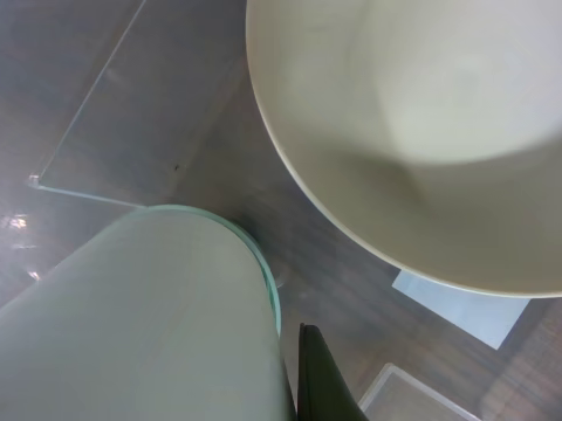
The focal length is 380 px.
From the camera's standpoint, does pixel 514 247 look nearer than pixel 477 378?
Yes

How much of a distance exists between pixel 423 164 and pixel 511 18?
0.273 ft

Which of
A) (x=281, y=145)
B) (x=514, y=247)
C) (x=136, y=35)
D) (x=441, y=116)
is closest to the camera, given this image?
(x=281, y=145)

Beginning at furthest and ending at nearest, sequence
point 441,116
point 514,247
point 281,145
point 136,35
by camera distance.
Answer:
point 136,35
point 441,116
point 514,247
point 281,145

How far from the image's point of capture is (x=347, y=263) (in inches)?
8.78

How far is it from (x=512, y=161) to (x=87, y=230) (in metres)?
0.24

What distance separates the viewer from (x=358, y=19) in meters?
0.19

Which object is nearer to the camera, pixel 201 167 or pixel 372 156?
pixel 372 156

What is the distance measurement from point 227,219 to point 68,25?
0.15 meters

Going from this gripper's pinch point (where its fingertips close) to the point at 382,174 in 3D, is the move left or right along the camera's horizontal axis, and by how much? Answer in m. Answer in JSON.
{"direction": "right", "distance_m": 0.050}

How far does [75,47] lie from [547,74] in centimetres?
25.6

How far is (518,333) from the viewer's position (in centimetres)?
22.3

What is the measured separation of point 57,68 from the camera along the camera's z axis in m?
0.22

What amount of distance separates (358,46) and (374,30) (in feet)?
0.04

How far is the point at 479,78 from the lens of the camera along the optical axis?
0.19 meters

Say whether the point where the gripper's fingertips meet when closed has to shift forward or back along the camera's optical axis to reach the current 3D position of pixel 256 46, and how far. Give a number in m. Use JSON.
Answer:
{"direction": "forward", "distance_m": 0.052}

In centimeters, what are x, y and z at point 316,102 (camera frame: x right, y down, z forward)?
(1.7, -5.1, 17.7)

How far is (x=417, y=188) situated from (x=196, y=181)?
0.12 m

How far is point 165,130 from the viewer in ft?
0.73

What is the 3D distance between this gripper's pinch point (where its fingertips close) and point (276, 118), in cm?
9.0

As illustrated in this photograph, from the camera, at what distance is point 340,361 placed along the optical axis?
0.743ft

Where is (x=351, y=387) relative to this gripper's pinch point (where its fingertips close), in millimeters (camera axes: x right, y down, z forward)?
(44, 71, 132)

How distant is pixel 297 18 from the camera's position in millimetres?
170

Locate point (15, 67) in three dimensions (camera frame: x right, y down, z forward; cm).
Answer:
(-15.9, -8.6, 22.3)

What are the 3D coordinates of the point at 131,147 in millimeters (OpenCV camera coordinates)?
(-88, -37, 224)

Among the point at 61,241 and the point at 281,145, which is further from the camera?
the point at 61,241

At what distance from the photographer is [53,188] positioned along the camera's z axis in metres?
0.23
